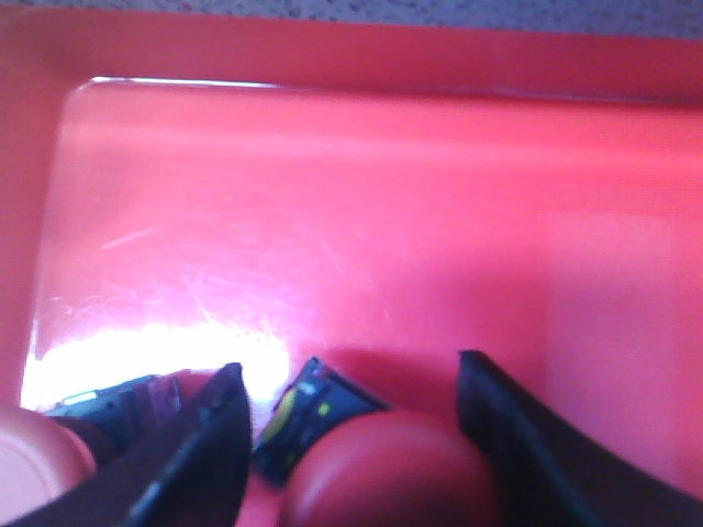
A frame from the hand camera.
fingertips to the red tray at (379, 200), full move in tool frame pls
0.7 cm to the right, 2.3 cm up and 7.8 cm forward

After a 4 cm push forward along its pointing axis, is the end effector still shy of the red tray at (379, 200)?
Yes

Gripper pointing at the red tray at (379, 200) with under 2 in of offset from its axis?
Yes

